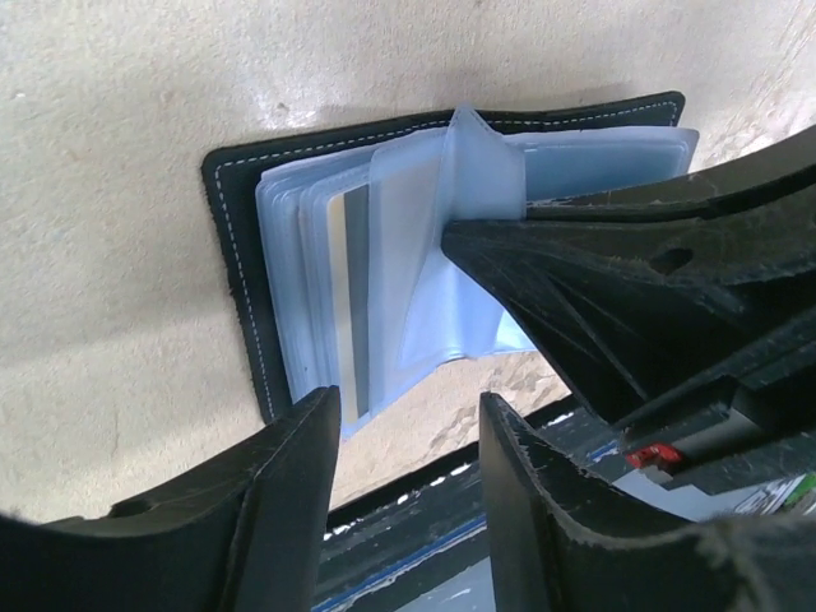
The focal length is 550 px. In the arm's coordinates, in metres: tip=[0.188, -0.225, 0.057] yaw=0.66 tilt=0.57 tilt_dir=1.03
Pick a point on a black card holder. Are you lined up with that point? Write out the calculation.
Black card holder: at (235, 165)
Where the gripper would land: (353, 330)
Error right in the picture ≈ -0.023 m
Error up in the picture ≈ 0.055 m
Picture right, in the arm's axes = (cos(yaw), sin(yaw)) = (cos(0.66), sin(0.66)) = (0.790, 0.613)
Picture up, in the arm's axes = (-sin(yaw), cos(yaw)) = (-0.613, 0.790)
Move = error right · picture right + error up · picture up = -0.023 · (0.790, 0.613) + 0.055 · (-0.613, 0.790) = (-0.052, 0.029) m
Goal = tip + move = (0.188, -0.225) + (-0.052, 0.029) = (0.136, -0.196) m
Distance to move = √((-0.052)² + 0.029²) = 0.060 m
Lined up (within 0.02 m)? 0.060 ≥ 0.02, so no
